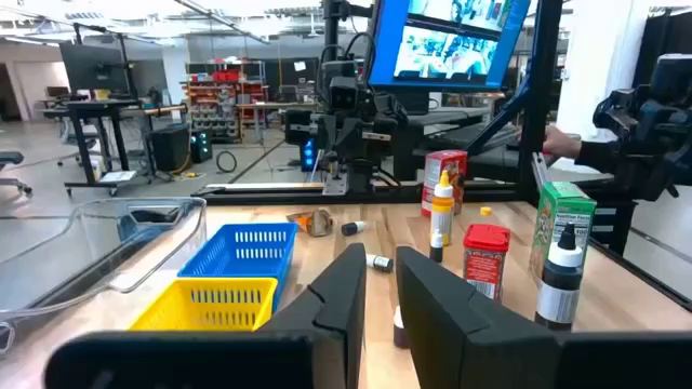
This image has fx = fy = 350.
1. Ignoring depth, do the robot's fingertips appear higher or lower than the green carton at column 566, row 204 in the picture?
lower
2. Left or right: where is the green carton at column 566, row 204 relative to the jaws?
right
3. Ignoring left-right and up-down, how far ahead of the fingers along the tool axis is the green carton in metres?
0.288 metres
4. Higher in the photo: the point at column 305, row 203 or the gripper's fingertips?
the point at column 305, row 203
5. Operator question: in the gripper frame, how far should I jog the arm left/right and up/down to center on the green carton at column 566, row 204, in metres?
0.246 metres to the right / 0.092 metres down
